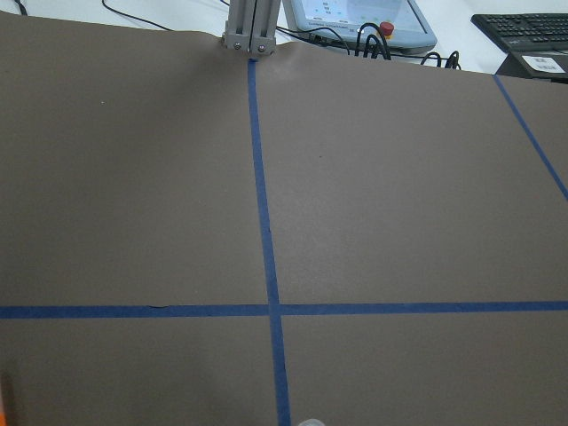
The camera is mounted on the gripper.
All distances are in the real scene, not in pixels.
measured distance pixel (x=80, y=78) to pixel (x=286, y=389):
405 mm
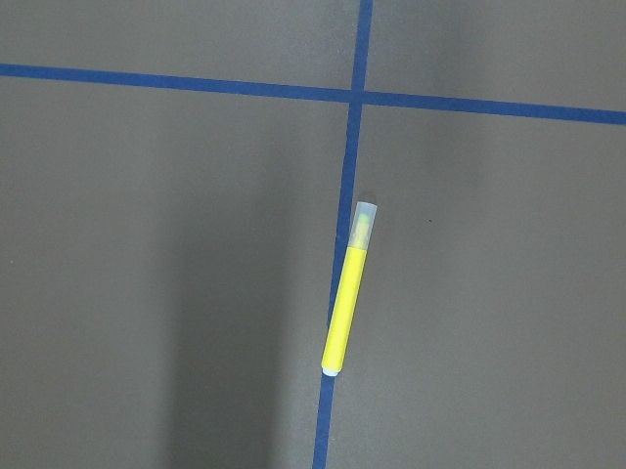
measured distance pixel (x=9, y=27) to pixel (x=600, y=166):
484 mm
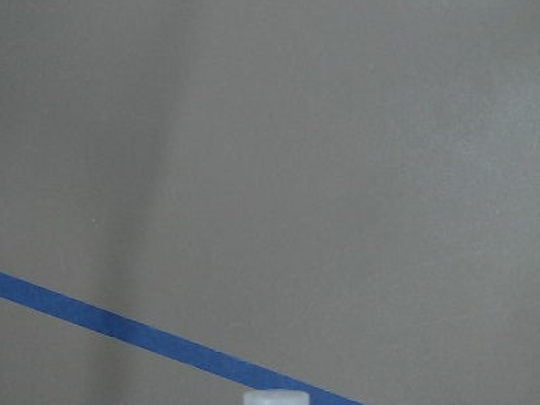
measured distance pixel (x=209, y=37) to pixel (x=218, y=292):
119 mm
